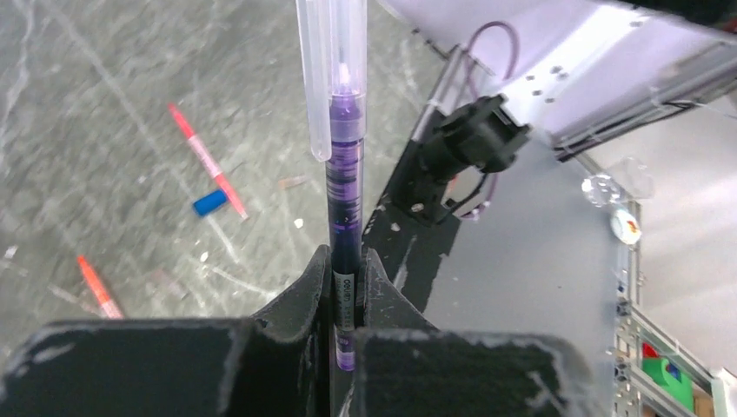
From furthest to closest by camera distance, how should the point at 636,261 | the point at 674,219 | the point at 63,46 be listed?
the point at 674,219, the point at 636,261, the point at 63,46

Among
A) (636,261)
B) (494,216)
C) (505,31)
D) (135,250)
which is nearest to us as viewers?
(135,250)

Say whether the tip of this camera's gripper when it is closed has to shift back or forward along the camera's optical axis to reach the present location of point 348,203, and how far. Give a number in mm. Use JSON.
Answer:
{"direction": "back", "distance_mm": 50}

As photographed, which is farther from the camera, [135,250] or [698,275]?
[698,275]

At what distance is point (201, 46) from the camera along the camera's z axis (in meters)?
0.44

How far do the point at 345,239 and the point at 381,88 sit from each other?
0.50 metres

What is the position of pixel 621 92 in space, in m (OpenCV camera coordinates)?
(0.446, -0.208, 0.652)

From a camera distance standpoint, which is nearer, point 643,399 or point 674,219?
point 643,399

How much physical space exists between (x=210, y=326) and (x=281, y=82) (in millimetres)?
485

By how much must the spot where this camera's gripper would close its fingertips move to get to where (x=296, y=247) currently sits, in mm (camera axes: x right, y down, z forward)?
(-72, 23, 265)

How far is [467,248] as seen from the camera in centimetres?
54.0

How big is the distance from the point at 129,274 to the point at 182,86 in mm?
209

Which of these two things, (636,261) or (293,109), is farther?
(636,261)

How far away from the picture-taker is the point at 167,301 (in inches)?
13.21

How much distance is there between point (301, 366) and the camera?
47 millimetres

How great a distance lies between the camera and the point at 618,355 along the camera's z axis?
2.098ft

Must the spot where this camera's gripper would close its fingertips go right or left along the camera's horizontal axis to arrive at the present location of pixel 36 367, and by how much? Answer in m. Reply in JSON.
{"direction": "left", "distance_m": 0.022}

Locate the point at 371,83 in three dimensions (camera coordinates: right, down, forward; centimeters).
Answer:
(0.6, -18.9, 55.7)

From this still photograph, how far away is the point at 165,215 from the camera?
0.36 meters

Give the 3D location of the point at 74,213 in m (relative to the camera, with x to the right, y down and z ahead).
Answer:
(-0.255, 0.002, 0.322)

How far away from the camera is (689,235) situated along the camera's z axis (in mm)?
1069

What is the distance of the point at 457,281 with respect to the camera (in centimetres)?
50.9

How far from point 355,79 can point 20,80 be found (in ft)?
1.35

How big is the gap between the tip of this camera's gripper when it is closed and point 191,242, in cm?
26.9

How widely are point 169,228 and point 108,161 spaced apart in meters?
0.08

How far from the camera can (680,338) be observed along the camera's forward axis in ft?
4.95

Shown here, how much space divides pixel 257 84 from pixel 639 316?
2.465 ft
